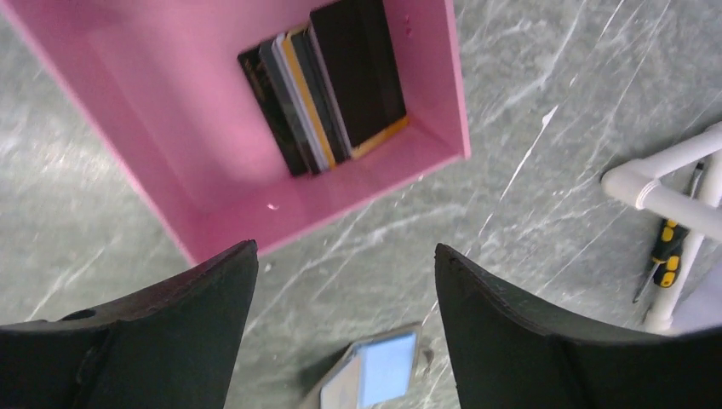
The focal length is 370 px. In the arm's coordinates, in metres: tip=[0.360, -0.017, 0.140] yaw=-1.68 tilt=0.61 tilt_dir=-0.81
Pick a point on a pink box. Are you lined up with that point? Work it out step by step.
Pink box: at (136, 55)
Where the gripper would land if lowered vertically: (279, 163)
Error right in the image ≈ -0.071 m
Error up in the image ≈ 0.069 m
Image right, in the arm's axes = (cos(yaw), sin(yaw)) = (cos(-1.68), sin(-1.68)) = (-0.109, -0.994)
Image up, in the arm's axes = (-sin(yaw), cos(yaw)) = (0.994, -0.109)
Move = error right × image right + error up × image up = -0.071 × (-0.109, -0.994) + 0.069 × (0.994, -0.109) = (0.076, 0.063) m
Goal = tip + move = (0.360, -0.017) + (0.076, 0.063) = (0.436, 0.046) m
Distance to move = √(0.076² + 0.063²) = 0.099 m
Lined up (within 0.02 m)? 0.099 ≥ 0.02, so no
